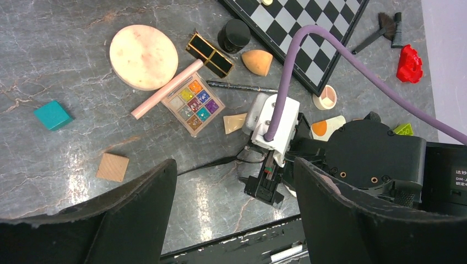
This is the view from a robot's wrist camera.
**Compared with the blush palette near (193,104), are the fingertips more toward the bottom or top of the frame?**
Bottom.

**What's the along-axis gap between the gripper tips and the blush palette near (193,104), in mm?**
Approximately 179 mm.

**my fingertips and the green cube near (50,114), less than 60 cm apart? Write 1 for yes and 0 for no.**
1

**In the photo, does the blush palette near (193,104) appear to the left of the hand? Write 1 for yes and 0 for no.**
1

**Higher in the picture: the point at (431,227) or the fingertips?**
The fingertips.

